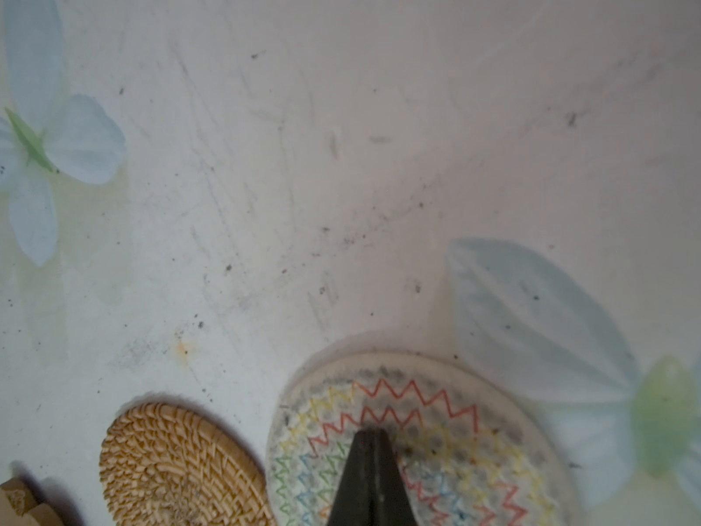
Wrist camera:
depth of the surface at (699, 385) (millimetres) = 67
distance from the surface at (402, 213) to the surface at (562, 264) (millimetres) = 45
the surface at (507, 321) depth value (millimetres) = 81
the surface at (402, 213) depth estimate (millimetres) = 87
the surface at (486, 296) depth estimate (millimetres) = 82
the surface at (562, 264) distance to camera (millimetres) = 74
